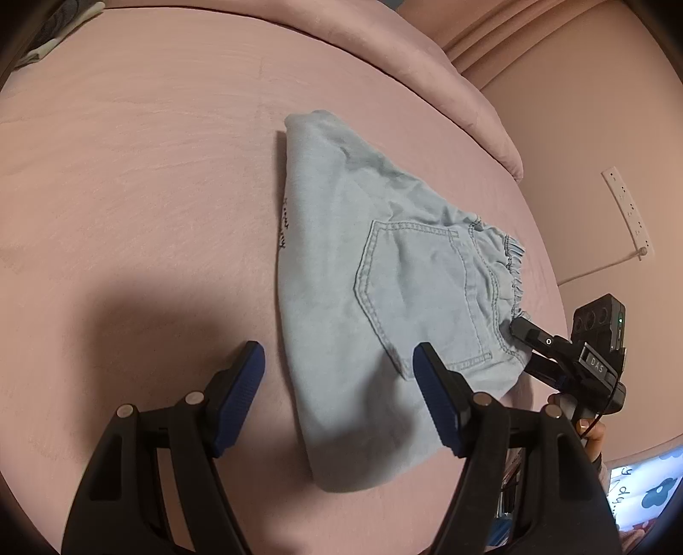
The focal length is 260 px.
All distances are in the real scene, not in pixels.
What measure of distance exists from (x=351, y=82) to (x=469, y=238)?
0.247 meters

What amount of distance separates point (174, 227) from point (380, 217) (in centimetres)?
11.8

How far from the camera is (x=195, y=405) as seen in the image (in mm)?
66

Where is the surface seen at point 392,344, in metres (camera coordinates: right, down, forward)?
(0.025, 0.033, 0.134)

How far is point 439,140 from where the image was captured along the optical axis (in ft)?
1.163

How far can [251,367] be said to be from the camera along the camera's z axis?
0.305ft

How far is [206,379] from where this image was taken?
0.091 metres

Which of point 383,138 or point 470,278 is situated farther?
point 383,138

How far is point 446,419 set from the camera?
0.240ft

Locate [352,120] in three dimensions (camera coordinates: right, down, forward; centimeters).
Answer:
(0.7, -16.1, 22.7)

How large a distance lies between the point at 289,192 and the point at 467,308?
0.483 ft

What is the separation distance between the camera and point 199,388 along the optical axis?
87mm

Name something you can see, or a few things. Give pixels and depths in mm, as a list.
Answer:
- folded light-blue pants [384,299]: 141 mm
- pink bed [150,171]: 99 mm

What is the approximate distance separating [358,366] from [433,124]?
1.402 ft

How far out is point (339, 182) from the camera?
146 millimetres

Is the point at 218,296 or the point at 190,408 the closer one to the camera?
the point at 190,408

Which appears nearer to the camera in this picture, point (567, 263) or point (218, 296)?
point (218, 296)

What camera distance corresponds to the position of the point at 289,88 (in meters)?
0.191
